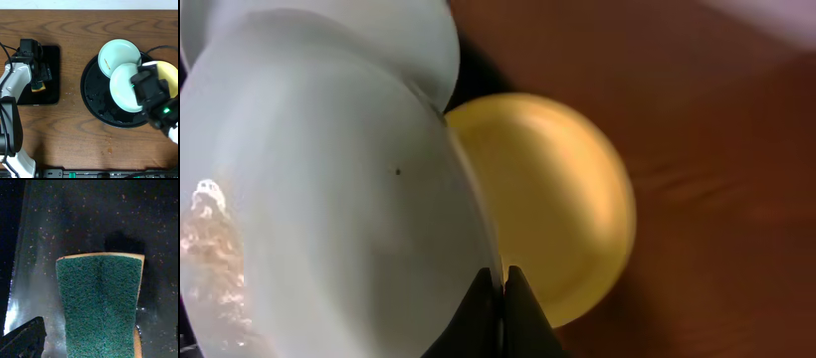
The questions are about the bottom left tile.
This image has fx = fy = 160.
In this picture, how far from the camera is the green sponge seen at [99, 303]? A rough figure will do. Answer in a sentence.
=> Looking through the camera, the green sponge seen at [99, 303] is about 11 centimeters away.
